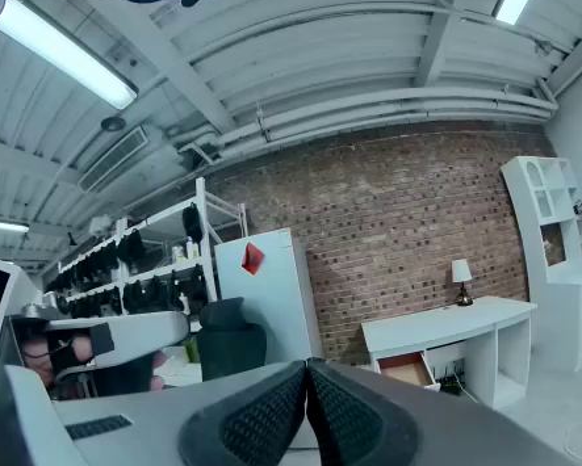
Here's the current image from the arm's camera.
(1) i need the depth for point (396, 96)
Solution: 1.33 metres
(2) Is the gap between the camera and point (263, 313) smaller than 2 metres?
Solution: yes
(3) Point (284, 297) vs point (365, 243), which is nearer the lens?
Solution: point (284, 297)
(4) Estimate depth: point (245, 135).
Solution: 1.63 metres
